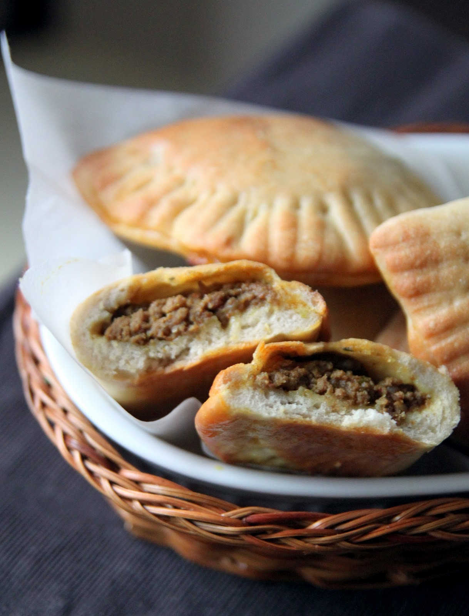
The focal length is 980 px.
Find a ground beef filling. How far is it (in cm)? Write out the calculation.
Location: (344, 384)
Edges: (262, 372), (426, 400)
Apparent span = sqrt((426 - 262)^2 + (400 - 372)^2) = 166 px
Real span: about 4.6 cm
Depth = focal length * real span / apparent span = 980 * 4.6 / 166 = 27.2 cm
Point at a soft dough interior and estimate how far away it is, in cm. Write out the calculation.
Location: (340, 410)
Edges: (223, 395), (442, 421)
Apparent span = sqrt((442 - 223)^2 + (421 - 395)^2) = 221 px
Real span: about 5.9 cm
Depth = focal length * real span / apparent span = 980 * 5.9 / 221 = 26.2 cm
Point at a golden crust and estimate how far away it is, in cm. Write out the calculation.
Location: (253, 193)
Edges: (76, 178), (436, 203)
Apparent span = sqrt((436 - 76)^2 + (203 - 178)^2) = 361 px
Real span: about 12.3 cm
Depth = focal length * real span / apparent span = 980 * 12.3 / 361 = 33.4 cm
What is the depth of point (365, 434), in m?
0.258
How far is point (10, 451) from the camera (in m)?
0.343
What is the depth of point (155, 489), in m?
0.272
